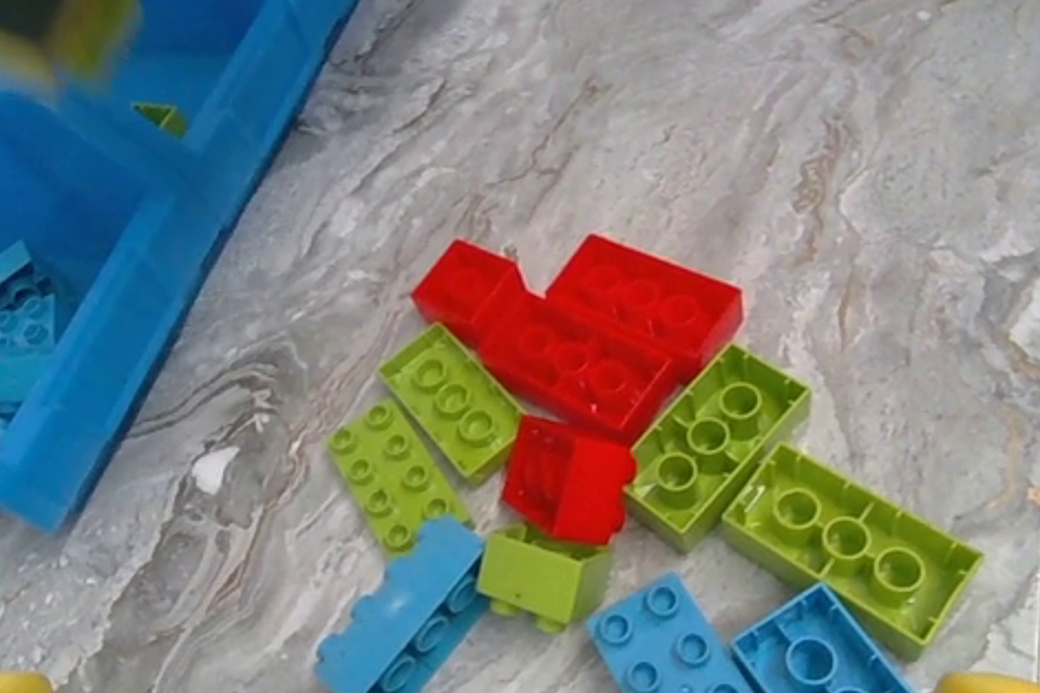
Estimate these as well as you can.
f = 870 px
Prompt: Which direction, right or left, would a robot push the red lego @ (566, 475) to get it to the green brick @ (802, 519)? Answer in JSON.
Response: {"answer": "right"}

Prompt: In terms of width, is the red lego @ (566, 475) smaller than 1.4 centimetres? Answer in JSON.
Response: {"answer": false}

